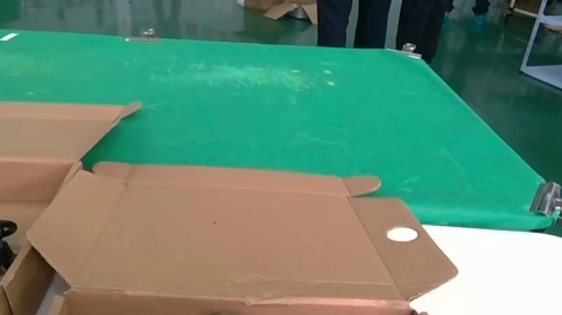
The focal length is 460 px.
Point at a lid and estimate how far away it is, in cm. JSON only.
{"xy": [137, 229], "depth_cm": 38.1}
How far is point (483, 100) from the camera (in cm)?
252.7
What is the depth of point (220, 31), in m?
3.449
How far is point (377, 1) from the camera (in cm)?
193.2
